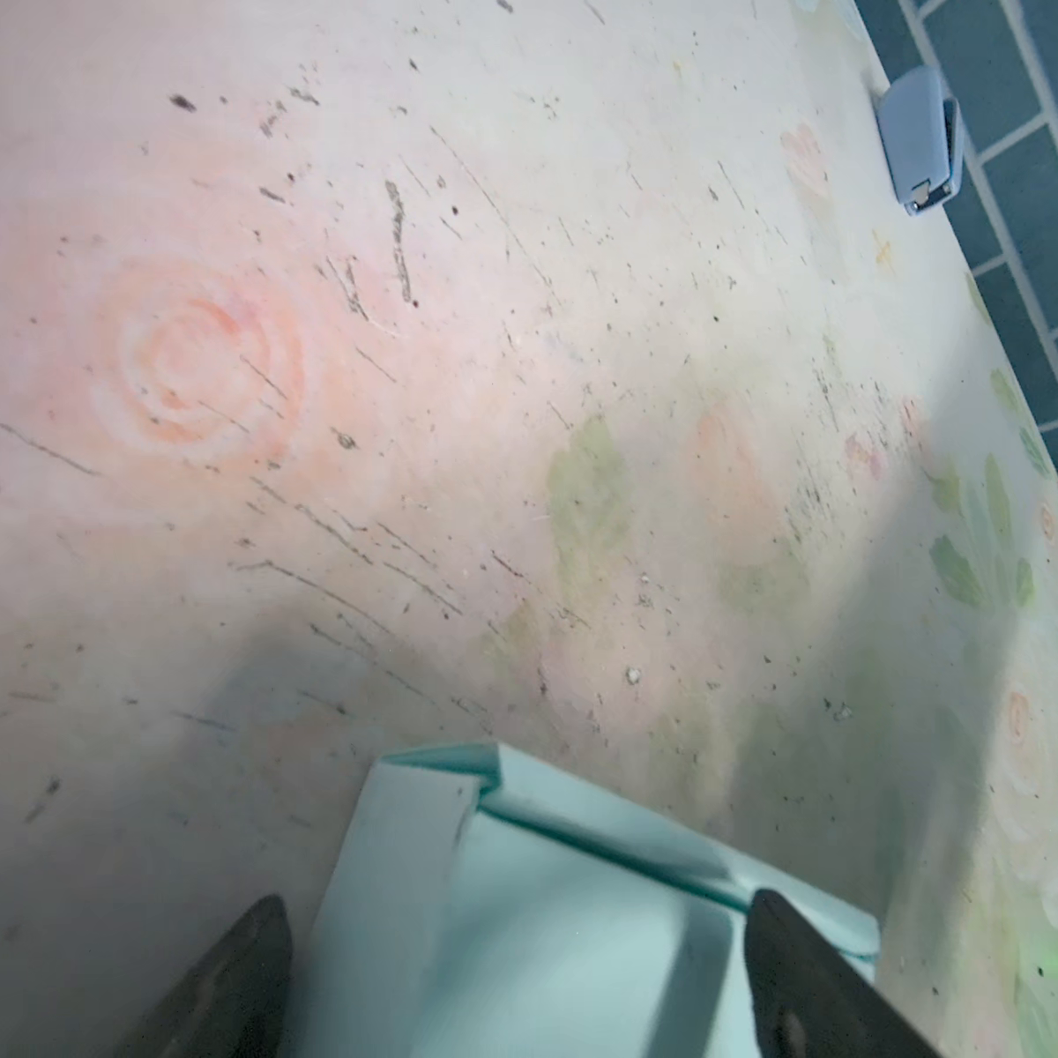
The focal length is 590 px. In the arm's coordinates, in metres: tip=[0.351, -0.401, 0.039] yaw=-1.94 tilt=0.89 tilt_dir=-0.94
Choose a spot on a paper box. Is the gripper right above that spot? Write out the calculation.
Paper box: at (607, 880)
Going straight down, the gripper lands at: (508, 921)
Error right in the picture ≈ 0.006 m
Error up in the picture ≈ 0.008 m
Picture right, in the arm's axes = (cos(yaw), sin(yaw)) = (cos(-1.94), sin(-1.94)) = (-0.361, -0.933)
Picture up, in the arm's axes = (-sin(yaw), cos(yaw)) = (0.933, -0.361)
Move = error right · picture right + error up · picture up = 0.006 · (-0.361, -0.933) + 0.008 · (0.933, -0.361) = (0.005, -0.008) m
Target = tip + move = (0.351, -0.401) + (0.005, -0.008) = (0.356, -0.409) m
Distance to move = √(0.005² + (-0.008)²) = 0.009 m
Lined up (within 0.02 m)? 0.009 < 0.02, so yes
